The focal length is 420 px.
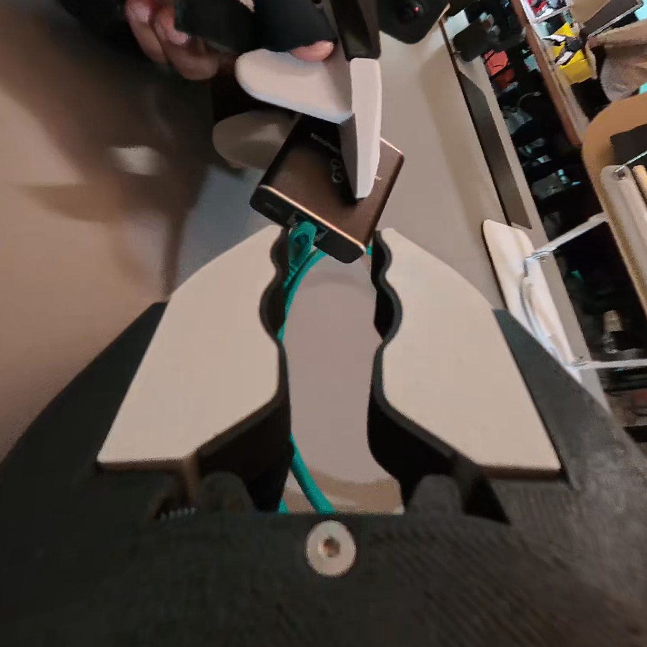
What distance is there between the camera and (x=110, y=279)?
16.6 centimetres

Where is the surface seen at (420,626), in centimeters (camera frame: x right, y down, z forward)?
(1.0, 3.1, 5.0)

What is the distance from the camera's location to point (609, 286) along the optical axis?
216.8 centimetres

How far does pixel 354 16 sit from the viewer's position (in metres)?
0.156

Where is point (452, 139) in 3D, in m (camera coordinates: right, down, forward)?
(0.158, -0.228, 0.482)

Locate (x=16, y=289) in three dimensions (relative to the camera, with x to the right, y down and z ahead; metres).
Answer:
(-0.102, -0.013, 0.143)

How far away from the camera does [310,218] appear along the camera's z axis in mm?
167

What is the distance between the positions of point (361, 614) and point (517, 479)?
31mm

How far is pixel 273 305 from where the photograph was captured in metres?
0.101

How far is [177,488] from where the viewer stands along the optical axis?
6.8 cm

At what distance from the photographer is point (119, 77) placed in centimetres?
18.4

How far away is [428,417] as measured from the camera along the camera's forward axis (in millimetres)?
74

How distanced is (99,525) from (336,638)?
0.110 feet

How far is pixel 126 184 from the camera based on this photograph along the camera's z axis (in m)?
0.177
